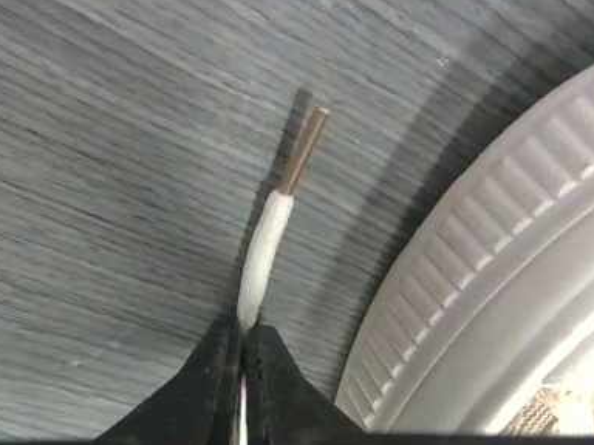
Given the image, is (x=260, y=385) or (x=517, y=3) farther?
(x=517, y=3)

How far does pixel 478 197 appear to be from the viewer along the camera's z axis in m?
0.14

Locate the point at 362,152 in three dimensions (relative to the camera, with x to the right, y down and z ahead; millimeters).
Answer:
(13, -14, 138)

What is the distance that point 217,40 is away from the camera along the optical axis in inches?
4.61

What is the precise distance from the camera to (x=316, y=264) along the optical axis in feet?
0.48

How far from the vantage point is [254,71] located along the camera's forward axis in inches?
4.81

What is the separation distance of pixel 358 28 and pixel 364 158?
0.03 metres

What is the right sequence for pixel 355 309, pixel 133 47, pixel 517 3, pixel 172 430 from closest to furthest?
pixel 172 430 → pixel 133 47 → pixel 517 3 → pixel 355 309

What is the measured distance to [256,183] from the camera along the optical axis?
0.13 m

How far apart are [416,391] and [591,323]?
37 mm

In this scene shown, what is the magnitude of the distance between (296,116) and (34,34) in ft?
0.16

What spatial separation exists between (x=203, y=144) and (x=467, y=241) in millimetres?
55

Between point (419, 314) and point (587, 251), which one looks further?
point (419, 314)

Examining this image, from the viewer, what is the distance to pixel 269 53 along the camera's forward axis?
122mm

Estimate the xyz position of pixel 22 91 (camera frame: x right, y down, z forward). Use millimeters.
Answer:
(-46, -22, 109)

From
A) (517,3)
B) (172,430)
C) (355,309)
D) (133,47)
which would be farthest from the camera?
(355,309)

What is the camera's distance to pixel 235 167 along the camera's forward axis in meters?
0.13

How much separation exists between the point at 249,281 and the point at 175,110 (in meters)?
0.04

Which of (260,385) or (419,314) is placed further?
(419,314)

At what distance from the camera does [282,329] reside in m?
0.15

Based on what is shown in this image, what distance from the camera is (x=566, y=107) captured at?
0.13 meters

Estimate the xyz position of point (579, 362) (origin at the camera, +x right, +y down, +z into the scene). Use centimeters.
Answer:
(4.9, 2.5, 11.9)
